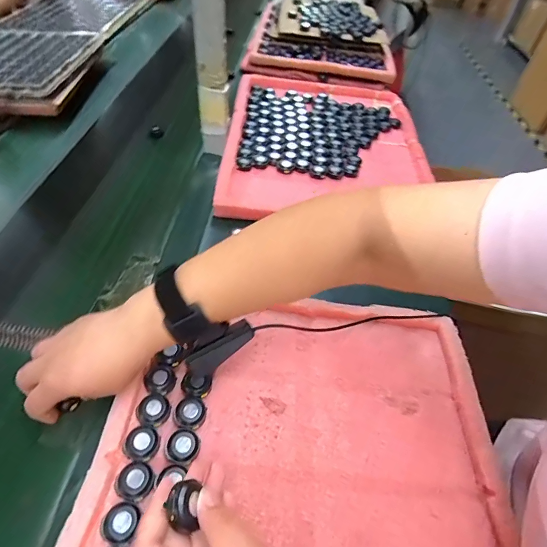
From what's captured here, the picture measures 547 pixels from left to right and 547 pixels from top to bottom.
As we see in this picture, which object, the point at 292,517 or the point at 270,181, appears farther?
the point at 270,181

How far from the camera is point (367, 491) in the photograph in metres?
0.34

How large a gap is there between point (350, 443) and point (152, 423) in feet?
0.63

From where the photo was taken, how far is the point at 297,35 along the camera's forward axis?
100.5 cm

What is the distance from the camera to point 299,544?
0.30 metres

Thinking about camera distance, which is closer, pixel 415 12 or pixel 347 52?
pixel 347 52

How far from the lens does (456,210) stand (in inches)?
9.89

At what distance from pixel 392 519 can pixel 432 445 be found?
8.5cm

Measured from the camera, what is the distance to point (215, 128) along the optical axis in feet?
2.14

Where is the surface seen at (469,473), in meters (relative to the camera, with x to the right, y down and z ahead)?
(0.189, 0.193, 0.355)

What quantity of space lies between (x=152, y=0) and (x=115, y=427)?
1.75 metres

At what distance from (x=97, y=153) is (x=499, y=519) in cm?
101.4

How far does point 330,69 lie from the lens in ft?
3.17

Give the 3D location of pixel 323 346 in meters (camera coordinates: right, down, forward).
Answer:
(0.059, 0.086, 0.434)

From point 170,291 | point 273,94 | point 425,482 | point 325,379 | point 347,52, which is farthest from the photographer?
point 347,52

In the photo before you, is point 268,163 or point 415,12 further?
point 415,12

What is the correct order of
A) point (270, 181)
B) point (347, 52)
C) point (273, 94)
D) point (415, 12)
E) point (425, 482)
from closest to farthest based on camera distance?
point (425, 482)
point (270, 181)
point (273, 94)
point (347, 52)
point (415, 12)

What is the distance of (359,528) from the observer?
317 millimetres

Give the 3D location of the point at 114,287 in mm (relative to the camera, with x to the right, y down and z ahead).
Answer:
(-211, 19, 489)

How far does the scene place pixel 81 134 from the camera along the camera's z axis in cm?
88.6

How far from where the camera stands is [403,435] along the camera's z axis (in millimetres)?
376

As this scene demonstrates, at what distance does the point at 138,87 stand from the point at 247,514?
3.691ft

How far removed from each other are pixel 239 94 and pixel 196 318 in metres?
0.69
